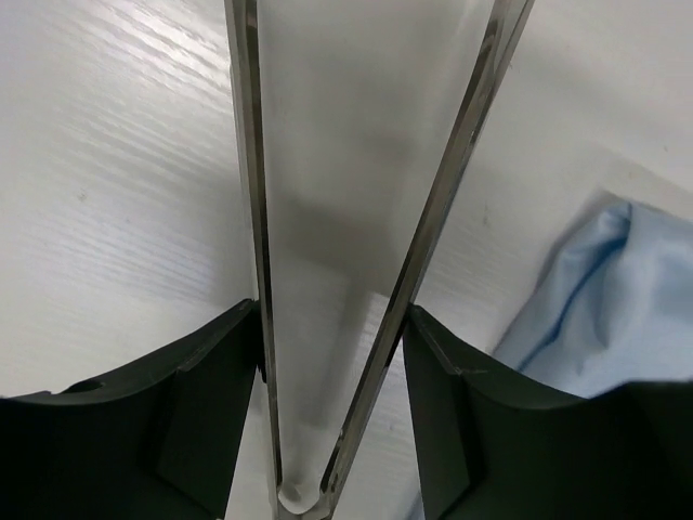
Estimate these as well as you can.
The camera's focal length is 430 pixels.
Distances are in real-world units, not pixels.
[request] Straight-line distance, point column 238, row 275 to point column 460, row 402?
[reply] 9.6cm.
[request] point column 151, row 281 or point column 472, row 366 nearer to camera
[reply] Point column 472, row 366.
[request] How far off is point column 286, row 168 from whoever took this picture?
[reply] 13.5cm.
